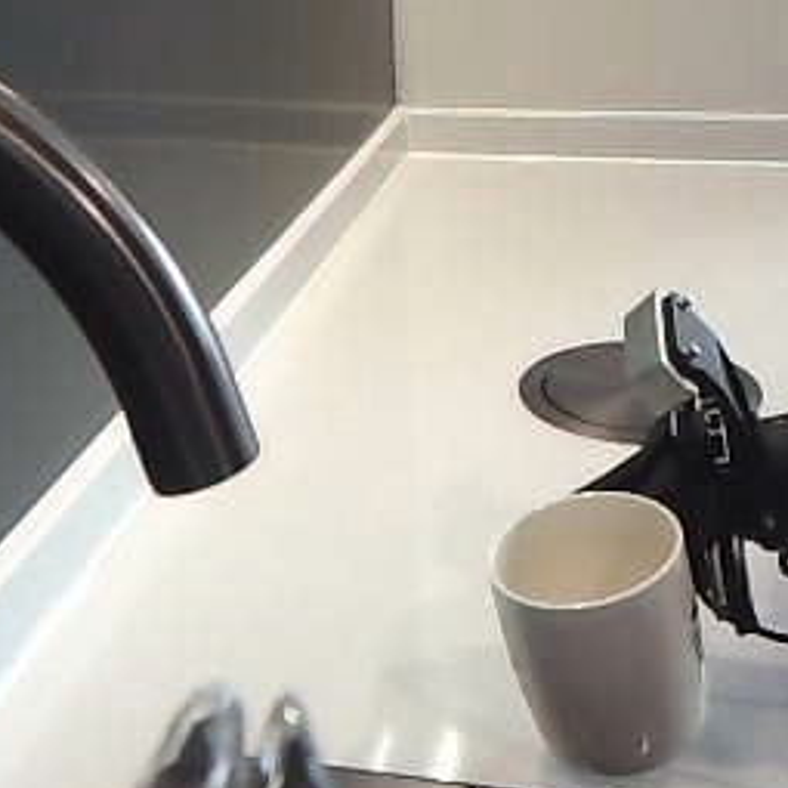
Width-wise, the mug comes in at 87 mm.
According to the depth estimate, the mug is 664 mm from the camera.
